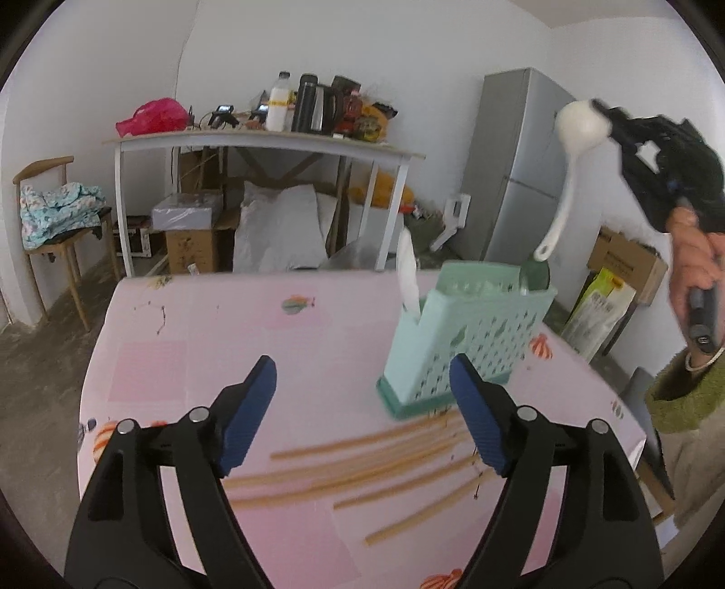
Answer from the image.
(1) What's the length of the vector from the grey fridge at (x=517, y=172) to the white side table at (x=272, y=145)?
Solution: 1.592 m
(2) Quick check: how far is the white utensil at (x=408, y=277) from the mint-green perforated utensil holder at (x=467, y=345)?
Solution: 0.085 m
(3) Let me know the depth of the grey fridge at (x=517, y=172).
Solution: 1.572 m
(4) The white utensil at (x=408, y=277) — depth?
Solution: 0.206 m
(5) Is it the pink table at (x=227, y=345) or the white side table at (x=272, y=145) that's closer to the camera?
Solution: the pink table
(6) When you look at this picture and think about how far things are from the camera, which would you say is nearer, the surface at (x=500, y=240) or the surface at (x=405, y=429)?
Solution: the surface at (x=405, y=429)
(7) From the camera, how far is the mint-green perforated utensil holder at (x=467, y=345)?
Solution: 0.228 m
